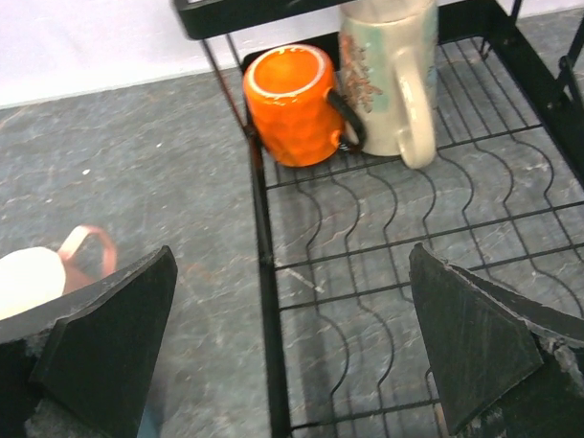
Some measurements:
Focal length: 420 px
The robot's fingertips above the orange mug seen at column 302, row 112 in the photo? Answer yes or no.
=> No.
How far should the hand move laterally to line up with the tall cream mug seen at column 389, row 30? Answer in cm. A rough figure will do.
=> Right 7 centimetres.
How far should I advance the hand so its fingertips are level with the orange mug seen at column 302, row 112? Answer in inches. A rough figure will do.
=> 8 inches.
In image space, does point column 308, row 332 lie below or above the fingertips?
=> Below.
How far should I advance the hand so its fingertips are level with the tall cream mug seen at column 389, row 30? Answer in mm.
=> 209 millimetres.
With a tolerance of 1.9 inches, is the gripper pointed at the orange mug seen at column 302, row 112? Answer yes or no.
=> No.
